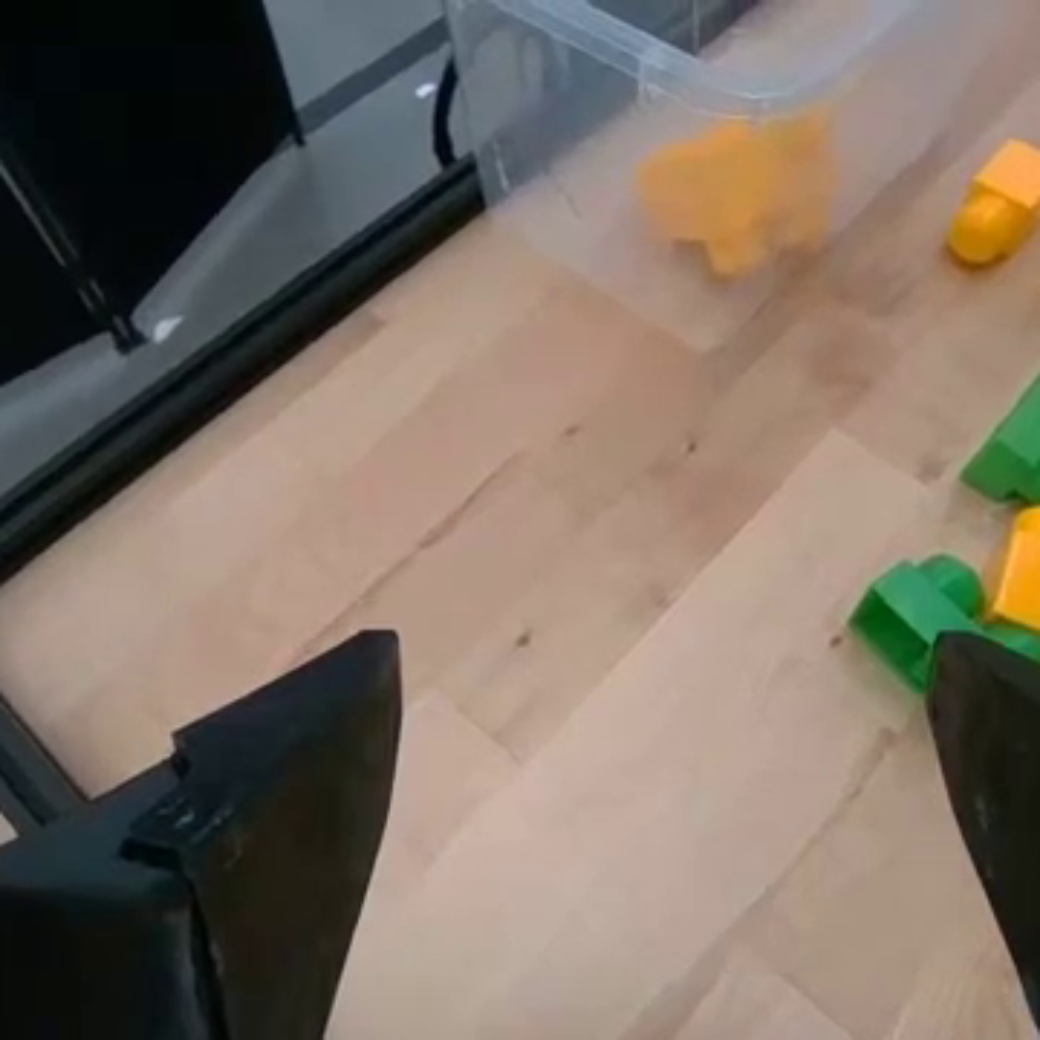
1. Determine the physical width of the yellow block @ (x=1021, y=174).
1.3 in
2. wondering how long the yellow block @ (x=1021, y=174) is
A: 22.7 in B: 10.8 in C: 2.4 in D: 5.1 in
C
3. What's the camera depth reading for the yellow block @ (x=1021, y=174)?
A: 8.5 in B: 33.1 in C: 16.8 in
C
